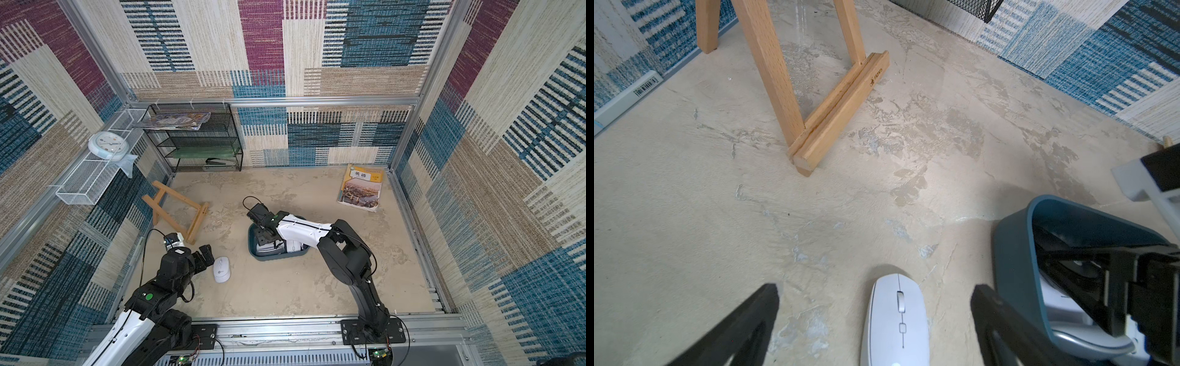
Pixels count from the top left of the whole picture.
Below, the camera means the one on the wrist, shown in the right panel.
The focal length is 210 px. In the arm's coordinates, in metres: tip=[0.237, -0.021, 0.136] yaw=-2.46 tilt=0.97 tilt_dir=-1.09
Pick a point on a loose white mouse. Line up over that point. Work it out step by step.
Loose white mouse: at (895, 316)
Where the gripper would land: (842, 291)
Gap right in the image ≈ 0.045 m
Gap up in the image ≈ -0.018 m
Image right, in the arm's axes = (cos(yaw), sin(yaw)) = (cos(-2.46), sin(-2.46)) = (-0.777, -0.630)
Image up, in the arm's axes = (-sin(yaw), cos(yaw)) = (0.630, -0.777)
Move = gap right · image right + gap up · image up = 0.045 · (-0.777, -0.630) + (-0.018) · (0.630, -0.777) = (-0.046, -0.014) m
New position = tip + move = (0.237, -0.021) + (-0.046, -0.014) = (0.191, -0.035) m
Distance to move = √((-0.046)² + (-0.014)²) = 0.048 m
Lined up before the move (within 0.02 m)? 0.048 ≥ 0.02, so no
